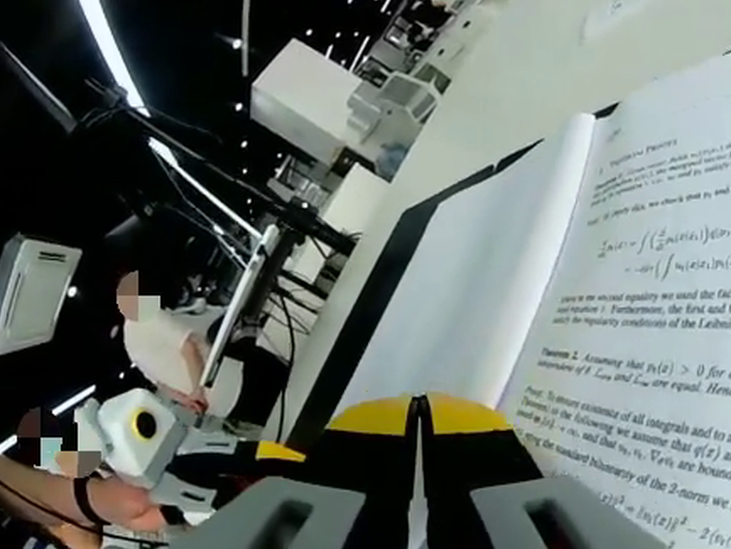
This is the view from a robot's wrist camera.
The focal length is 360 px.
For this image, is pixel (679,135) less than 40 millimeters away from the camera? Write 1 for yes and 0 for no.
0

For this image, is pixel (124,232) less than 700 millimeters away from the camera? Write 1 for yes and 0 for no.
0

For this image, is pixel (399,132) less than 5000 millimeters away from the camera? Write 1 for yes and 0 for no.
1

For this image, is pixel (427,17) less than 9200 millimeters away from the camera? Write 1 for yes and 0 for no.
1

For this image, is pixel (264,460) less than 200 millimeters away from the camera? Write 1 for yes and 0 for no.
0

